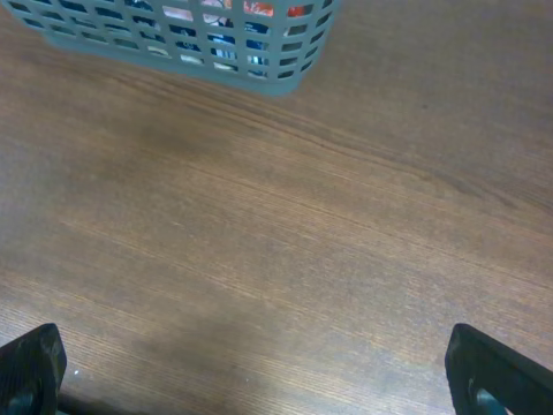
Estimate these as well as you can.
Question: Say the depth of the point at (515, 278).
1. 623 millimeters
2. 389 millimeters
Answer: 2

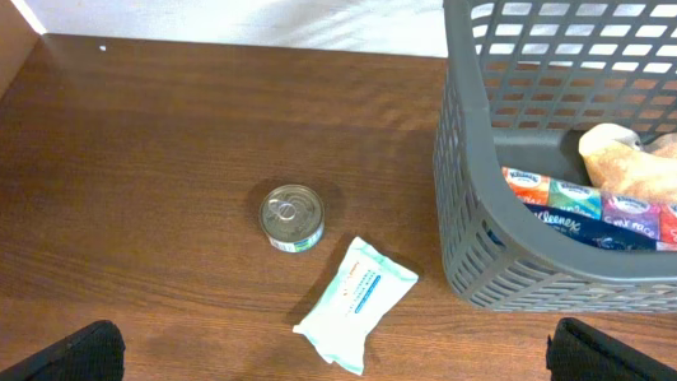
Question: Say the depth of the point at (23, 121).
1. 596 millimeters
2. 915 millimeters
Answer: 1

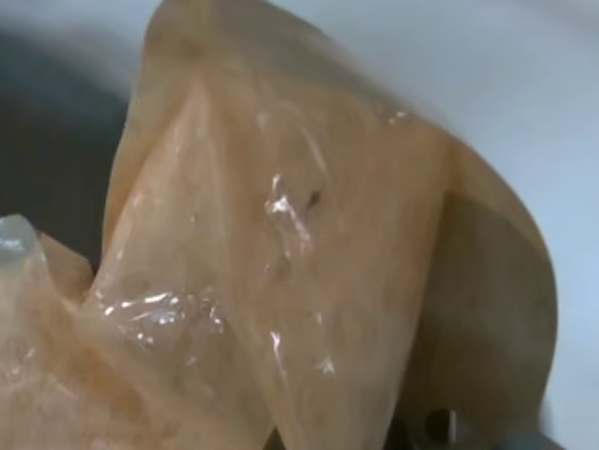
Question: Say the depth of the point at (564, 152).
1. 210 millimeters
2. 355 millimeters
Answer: 2

